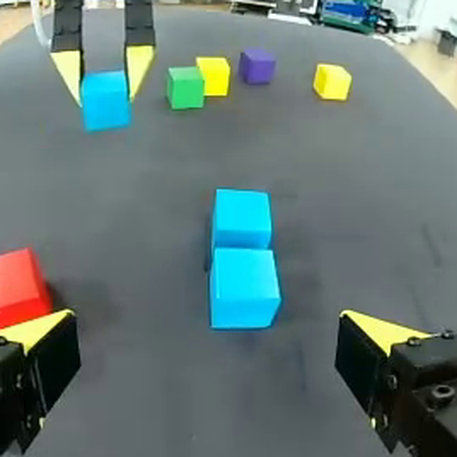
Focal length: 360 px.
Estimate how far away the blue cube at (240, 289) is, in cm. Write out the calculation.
Physical span ~ 3.1 cm
Opposite edges: (210, 289), (278, 289)
Span in the image = 278 - 210 = 68 px
Depth = focal length * physical span / span in the image = 360 * 3.1 / 68 = 16.4 cm
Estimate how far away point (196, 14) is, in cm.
59.4
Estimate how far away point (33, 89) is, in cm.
34.5
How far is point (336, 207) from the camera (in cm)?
25.1
